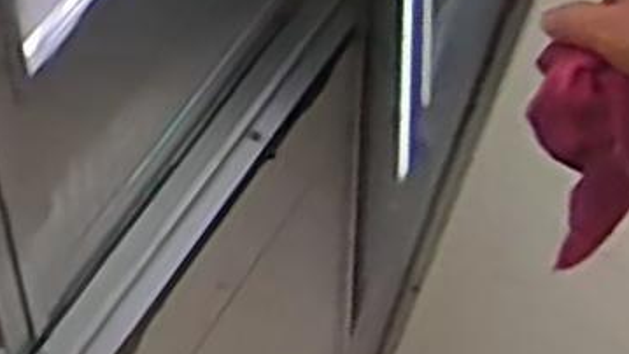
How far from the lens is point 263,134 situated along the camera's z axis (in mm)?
1692

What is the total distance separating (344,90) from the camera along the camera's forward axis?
1.739 metres

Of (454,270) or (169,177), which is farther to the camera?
(169,177)

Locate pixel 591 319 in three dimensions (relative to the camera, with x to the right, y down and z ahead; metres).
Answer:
(0.312, 0.161, 1.476)

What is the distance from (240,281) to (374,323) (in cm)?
17.3

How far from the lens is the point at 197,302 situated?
1575 mm

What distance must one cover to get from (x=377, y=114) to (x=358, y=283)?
9.12 inches

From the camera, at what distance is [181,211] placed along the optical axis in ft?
5.346

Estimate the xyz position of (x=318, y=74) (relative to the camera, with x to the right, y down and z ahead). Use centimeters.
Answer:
(0.4, -13.6, 174.5)

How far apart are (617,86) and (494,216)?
2.531 ft

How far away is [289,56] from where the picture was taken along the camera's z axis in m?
1.758

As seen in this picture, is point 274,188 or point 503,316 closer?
point 503,316

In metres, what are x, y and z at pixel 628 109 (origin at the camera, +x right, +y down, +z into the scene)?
(0.166, -0.036, 0.701)

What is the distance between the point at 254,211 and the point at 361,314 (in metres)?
0.188

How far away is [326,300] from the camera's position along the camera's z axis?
5.339 feet

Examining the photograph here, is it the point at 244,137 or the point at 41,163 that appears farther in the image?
the point at 244,137

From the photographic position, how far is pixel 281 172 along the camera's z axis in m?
1.680

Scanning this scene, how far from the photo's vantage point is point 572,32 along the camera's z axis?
0.698m

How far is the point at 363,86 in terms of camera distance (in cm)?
175.3

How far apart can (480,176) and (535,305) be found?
166 millimetres

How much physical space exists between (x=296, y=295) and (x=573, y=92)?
36.81 inches
